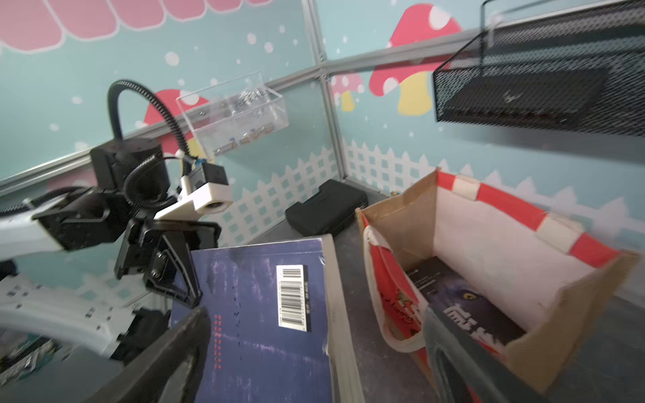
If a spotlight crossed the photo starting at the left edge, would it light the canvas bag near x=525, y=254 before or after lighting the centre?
after
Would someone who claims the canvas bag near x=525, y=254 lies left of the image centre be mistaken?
yes
